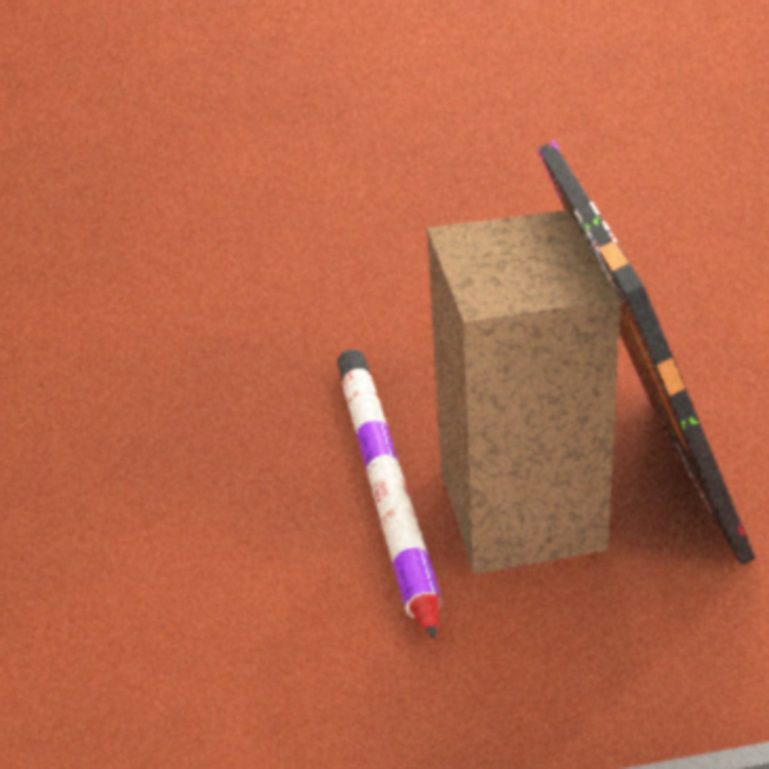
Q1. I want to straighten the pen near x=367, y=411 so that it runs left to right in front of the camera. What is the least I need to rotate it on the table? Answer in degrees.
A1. 79 degrees

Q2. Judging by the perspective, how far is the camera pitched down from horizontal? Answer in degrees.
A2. 36 degrees

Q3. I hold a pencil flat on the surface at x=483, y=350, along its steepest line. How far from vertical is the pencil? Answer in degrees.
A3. 0 degrees

